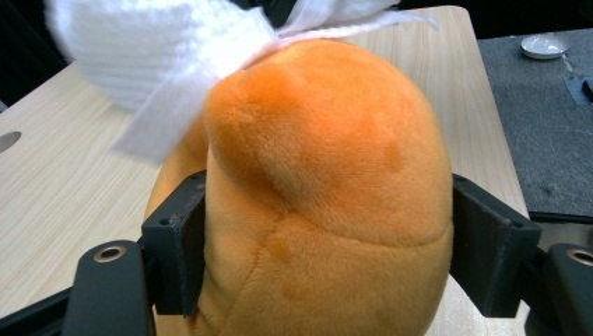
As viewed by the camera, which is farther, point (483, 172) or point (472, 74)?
point (472, 74)

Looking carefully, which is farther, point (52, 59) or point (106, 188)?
point (52, 59)

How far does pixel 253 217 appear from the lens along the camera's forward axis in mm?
64

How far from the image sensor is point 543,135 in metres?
0.995

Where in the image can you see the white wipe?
[168,48]

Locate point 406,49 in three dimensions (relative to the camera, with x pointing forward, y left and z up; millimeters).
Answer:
(305, -111, 120)

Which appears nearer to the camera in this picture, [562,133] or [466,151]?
[466,151]

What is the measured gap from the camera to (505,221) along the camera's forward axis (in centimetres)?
7.0

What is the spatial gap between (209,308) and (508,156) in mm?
202

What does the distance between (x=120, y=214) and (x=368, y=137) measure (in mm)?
229

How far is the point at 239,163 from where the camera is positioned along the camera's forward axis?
6.1 cm

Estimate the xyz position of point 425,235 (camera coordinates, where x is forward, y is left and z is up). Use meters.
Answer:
(0.063, -0.027, -0.014)

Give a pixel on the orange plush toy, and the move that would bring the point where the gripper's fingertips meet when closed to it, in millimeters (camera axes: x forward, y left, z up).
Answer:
[329,203], offset (-53, 3, 0)

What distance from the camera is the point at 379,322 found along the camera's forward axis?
0.062 m

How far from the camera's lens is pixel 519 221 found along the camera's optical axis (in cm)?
7.0

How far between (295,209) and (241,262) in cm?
1.7

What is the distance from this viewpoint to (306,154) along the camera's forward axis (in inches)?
2.31

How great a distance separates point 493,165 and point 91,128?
1.258ft

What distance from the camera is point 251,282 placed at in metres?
0.065
